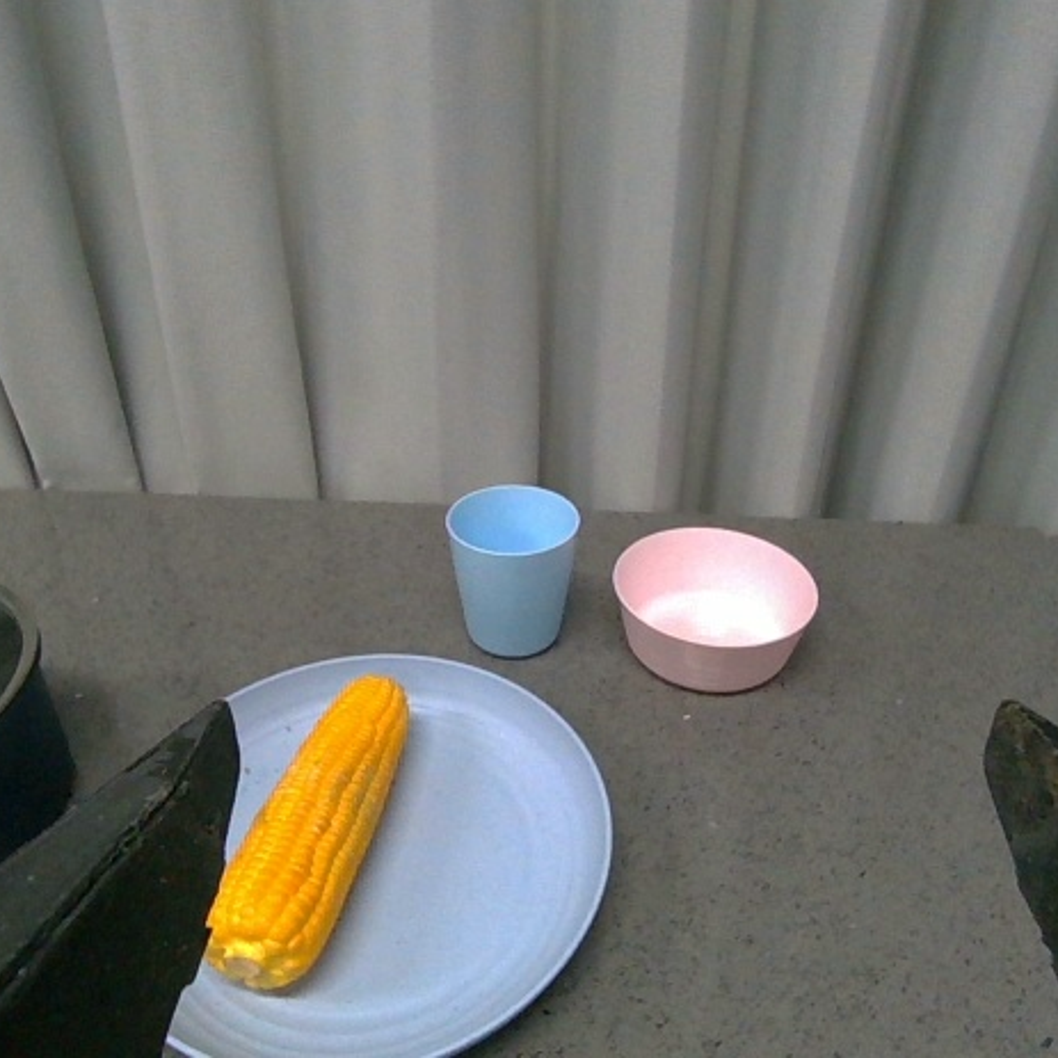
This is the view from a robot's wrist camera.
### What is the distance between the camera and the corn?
around 36 cm

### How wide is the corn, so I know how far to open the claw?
around 5 cm

